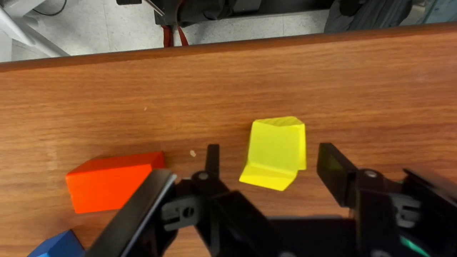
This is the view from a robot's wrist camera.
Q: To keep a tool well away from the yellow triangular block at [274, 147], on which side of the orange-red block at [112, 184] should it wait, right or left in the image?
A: Left
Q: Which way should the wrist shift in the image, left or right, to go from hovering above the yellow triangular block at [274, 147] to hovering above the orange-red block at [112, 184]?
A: Left
